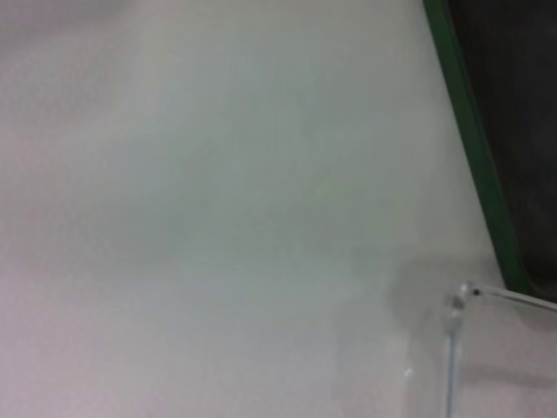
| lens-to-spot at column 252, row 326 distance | 8.9 inches |
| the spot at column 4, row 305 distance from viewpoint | 8.5 inches |
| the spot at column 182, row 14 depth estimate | 9.9 inches |
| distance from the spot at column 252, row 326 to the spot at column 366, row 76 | 5.2 inches |
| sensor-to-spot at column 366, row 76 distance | 10.2 inches |
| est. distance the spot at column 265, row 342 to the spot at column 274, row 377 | 0.6 inches |
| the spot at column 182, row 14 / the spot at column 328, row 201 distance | 4.4 inches |
